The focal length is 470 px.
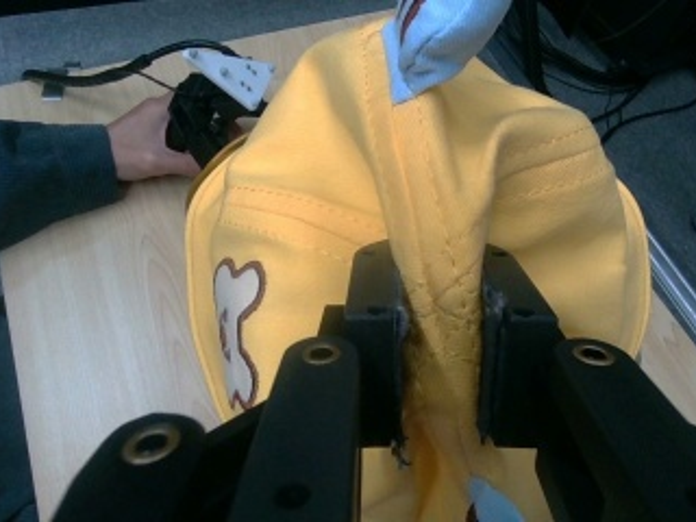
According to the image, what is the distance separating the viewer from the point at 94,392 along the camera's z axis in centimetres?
41.5

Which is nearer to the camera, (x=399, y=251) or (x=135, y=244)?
(x=399, y=251)

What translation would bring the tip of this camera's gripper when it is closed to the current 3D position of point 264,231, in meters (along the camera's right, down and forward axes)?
(-0.037, -0.014, 0.007)

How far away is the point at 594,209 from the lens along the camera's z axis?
0.12 m

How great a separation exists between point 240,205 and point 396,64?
2.15 inches

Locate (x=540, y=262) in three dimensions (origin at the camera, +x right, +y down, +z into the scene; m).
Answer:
(0.055, 0.000, 0.130)

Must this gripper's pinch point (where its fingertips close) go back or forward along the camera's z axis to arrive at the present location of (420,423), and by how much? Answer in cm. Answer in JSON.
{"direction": "back", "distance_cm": 1.8}

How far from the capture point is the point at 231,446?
6.5 cm

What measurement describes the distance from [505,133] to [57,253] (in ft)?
1.59

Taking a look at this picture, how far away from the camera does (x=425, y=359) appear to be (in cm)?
9.0

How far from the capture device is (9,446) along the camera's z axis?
0.43 m

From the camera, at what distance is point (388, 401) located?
80 millimetres

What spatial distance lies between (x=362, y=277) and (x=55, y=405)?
41.9cm

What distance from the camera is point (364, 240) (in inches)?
4.58

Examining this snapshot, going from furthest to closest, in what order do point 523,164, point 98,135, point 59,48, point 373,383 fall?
point 59,48
point 98,135
point 523,164
point 373,383

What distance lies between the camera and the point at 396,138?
0.295 feet

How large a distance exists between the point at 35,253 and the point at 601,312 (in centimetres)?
50.0

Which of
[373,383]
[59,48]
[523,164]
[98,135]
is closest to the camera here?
[373,383]

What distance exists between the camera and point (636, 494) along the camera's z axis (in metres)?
0.05

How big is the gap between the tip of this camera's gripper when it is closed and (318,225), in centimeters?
2.9

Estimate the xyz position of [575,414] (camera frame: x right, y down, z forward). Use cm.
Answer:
(3.1, 2.1, 6.1)

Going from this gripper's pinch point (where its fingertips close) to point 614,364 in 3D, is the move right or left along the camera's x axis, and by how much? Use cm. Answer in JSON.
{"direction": "right", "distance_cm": 2.2}

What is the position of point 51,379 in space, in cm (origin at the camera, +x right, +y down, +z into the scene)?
(-25.0, 10.1, 41.8)

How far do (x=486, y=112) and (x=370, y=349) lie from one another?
0.07 meters

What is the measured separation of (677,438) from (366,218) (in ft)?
0.26

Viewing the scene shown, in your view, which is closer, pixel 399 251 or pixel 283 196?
pixel 399 251

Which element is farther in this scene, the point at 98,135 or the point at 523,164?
the point at 98,135
